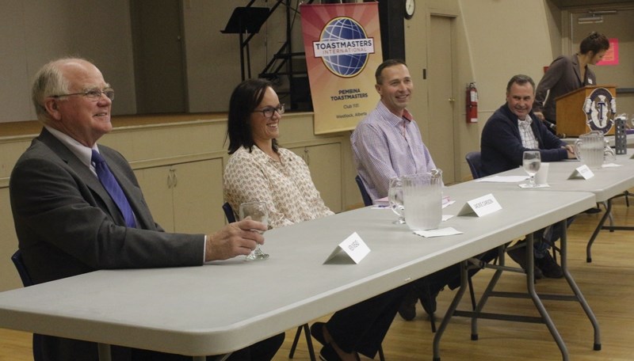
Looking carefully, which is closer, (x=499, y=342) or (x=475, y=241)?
(x=475, y=241)

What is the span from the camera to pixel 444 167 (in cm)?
1030

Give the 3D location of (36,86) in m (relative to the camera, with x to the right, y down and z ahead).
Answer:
(-0.84, -0.28, 2.44)

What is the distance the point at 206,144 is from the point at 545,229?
350 centimetres

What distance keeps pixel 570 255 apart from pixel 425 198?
351cm

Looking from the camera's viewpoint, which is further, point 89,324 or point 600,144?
point 600,144

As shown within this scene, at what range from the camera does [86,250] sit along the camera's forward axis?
7.16 ft

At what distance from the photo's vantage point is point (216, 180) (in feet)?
22.4

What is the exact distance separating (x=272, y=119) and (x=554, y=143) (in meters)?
2.56

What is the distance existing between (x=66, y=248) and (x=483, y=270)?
3711mm

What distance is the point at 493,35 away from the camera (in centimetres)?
1124

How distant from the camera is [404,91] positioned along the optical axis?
4.39 metres

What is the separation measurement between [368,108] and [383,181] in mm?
4218

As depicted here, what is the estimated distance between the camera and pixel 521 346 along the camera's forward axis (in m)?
3.83

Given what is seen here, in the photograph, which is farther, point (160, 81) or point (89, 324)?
point (160, 81)

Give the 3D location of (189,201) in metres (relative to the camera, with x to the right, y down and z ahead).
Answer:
(-1.01, 0.17, 6.46)

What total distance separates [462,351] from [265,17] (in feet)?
22.2

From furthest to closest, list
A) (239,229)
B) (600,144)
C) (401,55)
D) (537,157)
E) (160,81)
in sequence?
(160,81), (401,55), (600,144), (537,157), (239,229)

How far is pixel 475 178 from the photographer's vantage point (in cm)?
480

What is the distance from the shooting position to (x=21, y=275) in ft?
7.59

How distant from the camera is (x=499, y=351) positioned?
3768 mm

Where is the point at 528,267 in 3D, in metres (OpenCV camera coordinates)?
(0.90, 0.37, 3.49)

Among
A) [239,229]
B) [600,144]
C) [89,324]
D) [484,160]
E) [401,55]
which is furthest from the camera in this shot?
[401,55]
